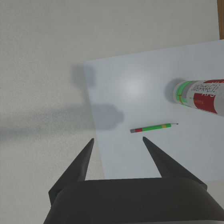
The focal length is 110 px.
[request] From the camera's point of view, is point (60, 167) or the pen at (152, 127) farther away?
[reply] point (60, 167)
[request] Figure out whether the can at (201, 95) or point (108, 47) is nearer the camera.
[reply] can at (201, 95)
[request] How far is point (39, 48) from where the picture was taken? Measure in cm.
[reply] 23.0
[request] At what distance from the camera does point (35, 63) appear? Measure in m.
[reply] 0.238
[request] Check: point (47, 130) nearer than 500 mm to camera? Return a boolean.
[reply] true
